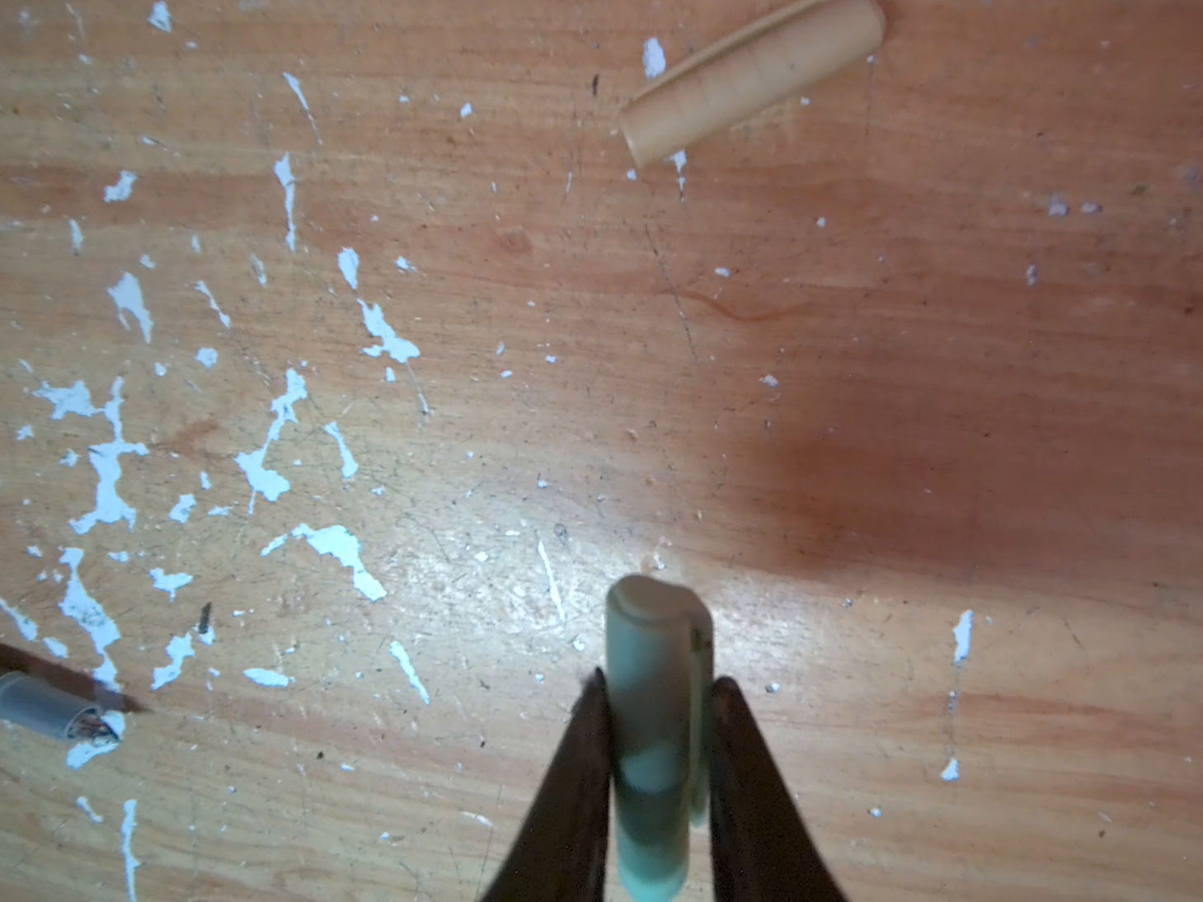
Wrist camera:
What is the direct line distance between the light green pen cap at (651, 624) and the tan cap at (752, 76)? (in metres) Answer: 0.106 m
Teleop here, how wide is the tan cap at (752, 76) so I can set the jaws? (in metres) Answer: 0.019 m
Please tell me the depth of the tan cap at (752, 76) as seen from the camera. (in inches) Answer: 4.7 in
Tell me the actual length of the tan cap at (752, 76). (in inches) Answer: 2.3 in
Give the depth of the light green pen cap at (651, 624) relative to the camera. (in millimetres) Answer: 81 mm
